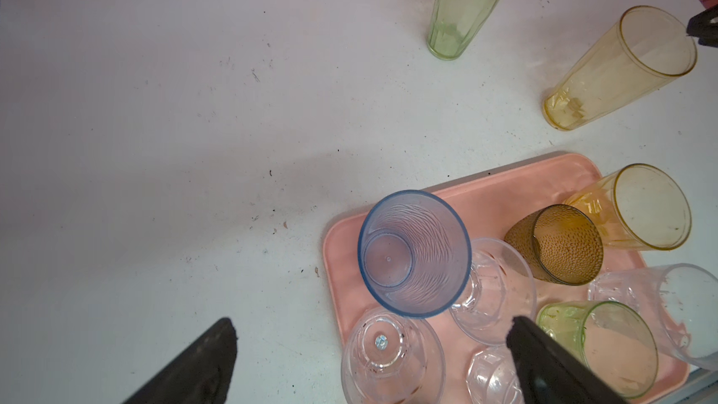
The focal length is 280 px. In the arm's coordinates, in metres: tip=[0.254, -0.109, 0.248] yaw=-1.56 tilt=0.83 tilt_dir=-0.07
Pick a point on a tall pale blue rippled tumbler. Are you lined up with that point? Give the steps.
Tall pale blue rippled tumbler: at (402, 261)
Going straight down, the gripper lands at: (349, 304)
Offset right in the picture ~ 0.060 m
Offset up in the picture ~ 0.043 m
Picture right, in the arm's axes = (cos(yaw), sin(yaw)) = (cos(-1.56), sin(-1.56)) = (0.011, -1.000)
Picture up, in the arm's axes = (-sin(yaw), cos(yaw)) = (1.000, 0.011)
Move = offset right * picture right + offset up * picture up = 0.060 * (0.011, -1.000) + 0.043 * (1.000, 0.011) = (0.044, -0.060) m
New position = tip + move = (0.254, -0.109) + (0.044, -0.060) = (0.298, -0.169) m
Distance to move = sqrt(0.044**2 + (-0.060)**2) = 0.074 m
Lined up (within 0.02 m)? 0.074 >= 0.02, so no
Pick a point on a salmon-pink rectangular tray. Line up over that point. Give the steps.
Salmon-pink rectangular tray: at (492, 201)
Going straight down, the gripper lands at: (349, 304)
Offset right in the picture ~ 0.181 m
Offset up in the picture ~ 0.113 m
Picture right, in the arm's axes = (cos(yaw), sin(yaw)) = (cos(-1.56), sin(-1.56)) = (0.011, -1.000)
Picture up, in the arm's axes = (-sin(yaw), cos(yaw)) = (1.000, 0.011)
Move = offset right * picture right + offset up * picture up = 0.181 * (0.011, -1.000) + 0.113 * (1.000, 0.011) = (0.115, -0.180) m
New position = tip + move = (0.254, -0.109) + (0.115, -0.180) = (0.369, -0.289) m
Distance to move = sqrt(0.115**2 + (-0.180)**2) = 0.214 m
Already lined up (within 0.02 m)? 0.214 >= 0.02, so no
